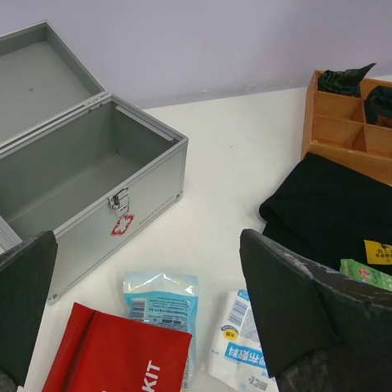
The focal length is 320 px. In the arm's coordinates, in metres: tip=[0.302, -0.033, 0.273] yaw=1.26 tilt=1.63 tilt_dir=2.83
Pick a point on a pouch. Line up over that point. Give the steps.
Pouch: at (117, 359)
Where the gripper would land: (152, 369)
Offset right in the image ~ -0.034 m
Offset up in the image ~ 0.009 m
Image right, in the arm's axes = (cos(yaw), sin(yaw)) = (cos(1.26), sin(1.26)) = (0.306, 0.952)
Image up, in the arm's axes = (-sin(yaw), cos(yaw)) = (-0.952, 0.306)
Move = offset right * image right + offset up * image up = -0.034 * (0.306, 0.952) + 0.009 * (-0.952, 0.306) = (-0.019, -0.030) m
New position = tip + move = (0.302, -0.033) + (-0.019, -0.030) = (0.283, -0.063) m
Distance to move = sqrt((-0.019)**2 + (-0.030)**2) = 0.036 m
Lined up already (within 0.02 m)? 0.036 >= 0.02, so no
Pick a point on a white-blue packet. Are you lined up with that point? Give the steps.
White-blue packet: at (237, 343)
Where the gripper would land: (152, 369)
Offset right in the image ~ 0.095 m
Offset up in the image ~ 0.029 m
Image right, in the arm's axes = (cos(yaw), sin(yaw)) = (cos(1.26), sin(1.26)) = (0.306, 0.952)
Image up, in the arm's axes = (-sin(yaw), cos(yaw)) = (-0.952, 0.306)
Move = offset right * image right + offset up * image up = 0.095 * (0.306, 0.952) + 0.029 * (-0.952, 0.306) = (0.001, 0.099) m
New position = tip + move = (0.302, -0.033) + (0.001, 0.099) = (0.303, 0.066) m
Distance to move = sqrt(0.001**2 + 0.099**2) = 0.099 m
Lined up (within 0.02 m)? 0.099 >= 0.02, so no
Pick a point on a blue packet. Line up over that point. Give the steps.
Blue packet: at (160, 301)
Where the gripper would land: (152, 369)
Offset right in the image ~ 0.010 m
Offset up in the image ~ 0.079 m
Image right, in the arm's axes = (cos(yaw), sin(yaw)) = (cos(1.26), sin(1.26)) = (0.306, 0.952)
Image up, in the arm's axes = (-sin(yaw), cos(yaw)) = (-0.952, 0.306)
Move = offset right * image right + offset up * image up = 0.010 * (0.306, 0.952) + 0.079 * (-0.952, 0.306) = (-0.072, 0.034) m
New position = tip + move = (0.302, -0.033) + (-0.072, 0.034) = (0.230, 0.001) m
Distance to move = sqrt((-0.072)**2 + 0.034**2) = 0.080 m
Lined up already (within 0.02 m)? 0.080 >= 0.02, so no
